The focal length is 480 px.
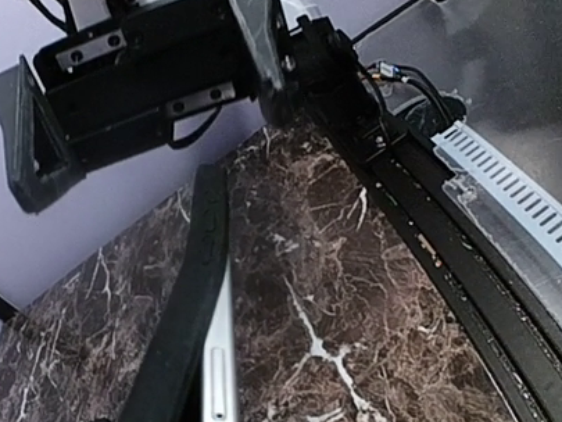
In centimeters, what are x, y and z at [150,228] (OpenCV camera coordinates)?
(-20.1, 2.6, 71.5)

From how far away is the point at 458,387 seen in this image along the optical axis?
304mm

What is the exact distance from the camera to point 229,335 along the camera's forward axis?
0.10 metres

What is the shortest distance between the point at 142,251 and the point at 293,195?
10.12 inches

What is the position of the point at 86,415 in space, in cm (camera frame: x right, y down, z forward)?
(-22.4, 24.1, 49.0)

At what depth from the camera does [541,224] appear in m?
0.35

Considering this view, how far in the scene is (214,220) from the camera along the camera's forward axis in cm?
14.1

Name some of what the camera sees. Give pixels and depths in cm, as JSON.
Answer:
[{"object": "table", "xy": [362, 365], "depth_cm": 36.1}, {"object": "phone case", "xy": [161, 393], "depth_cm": 8.5}]

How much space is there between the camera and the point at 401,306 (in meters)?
0.38

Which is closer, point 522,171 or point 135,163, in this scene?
point 522,171

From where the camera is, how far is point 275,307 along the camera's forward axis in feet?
1.50

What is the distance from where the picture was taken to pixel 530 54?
0.49 metres

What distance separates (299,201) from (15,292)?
688 mm

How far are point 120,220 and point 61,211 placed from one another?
111 millimetres

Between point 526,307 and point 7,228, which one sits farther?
point 7,228

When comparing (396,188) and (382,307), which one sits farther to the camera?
(396,188)

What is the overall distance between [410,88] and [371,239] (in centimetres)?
23.3

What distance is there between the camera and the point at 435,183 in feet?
1.47
